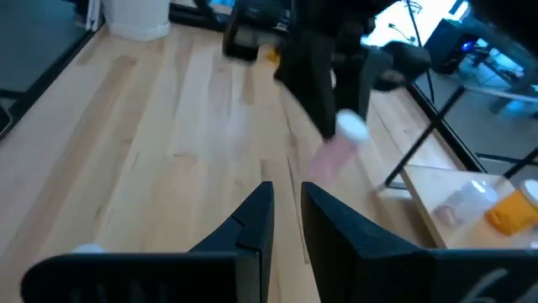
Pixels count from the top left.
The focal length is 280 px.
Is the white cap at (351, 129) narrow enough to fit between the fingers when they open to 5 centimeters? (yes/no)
yes

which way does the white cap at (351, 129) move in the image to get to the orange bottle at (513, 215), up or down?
down

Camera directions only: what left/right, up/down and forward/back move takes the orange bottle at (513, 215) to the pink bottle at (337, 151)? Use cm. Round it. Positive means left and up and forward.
[+26, +8, -14]

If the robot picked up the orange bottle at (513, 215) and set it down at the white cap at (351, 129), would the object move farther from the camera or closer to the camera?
closer

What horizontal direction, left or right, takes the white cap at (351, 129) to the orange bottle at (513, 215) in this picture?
right

